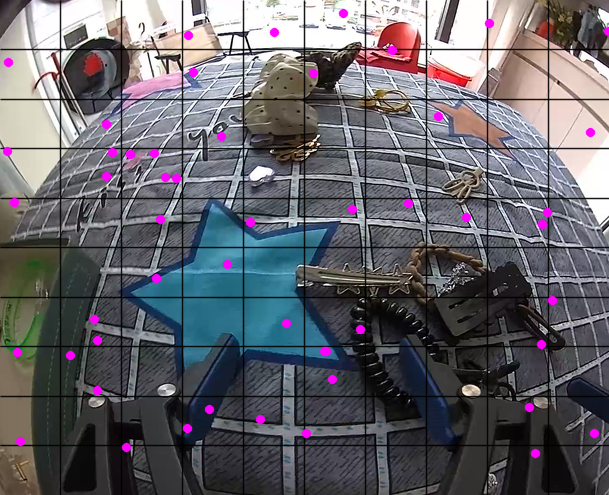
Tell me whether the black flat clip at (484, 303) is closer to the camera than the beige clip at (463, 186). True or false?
true
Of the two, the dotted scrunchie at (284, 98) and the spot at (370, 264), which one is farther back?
dotted scrunchie at (284, 98)
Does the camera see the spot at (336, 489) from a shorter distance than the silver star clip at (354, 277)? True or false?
true
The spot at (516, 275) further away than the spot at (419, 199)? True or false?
false
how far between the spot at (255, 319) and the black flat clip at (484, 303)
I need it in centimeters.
12.5
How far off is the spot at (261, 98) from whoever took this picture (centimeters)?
20.1
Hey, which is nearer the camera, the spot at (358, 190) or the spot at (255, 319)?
spot at (255, 319)
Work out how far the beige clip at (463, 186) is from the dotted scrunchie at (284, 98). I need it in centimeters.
16.4
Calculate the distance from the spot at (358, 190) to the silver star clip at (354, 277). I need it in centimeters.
7.2
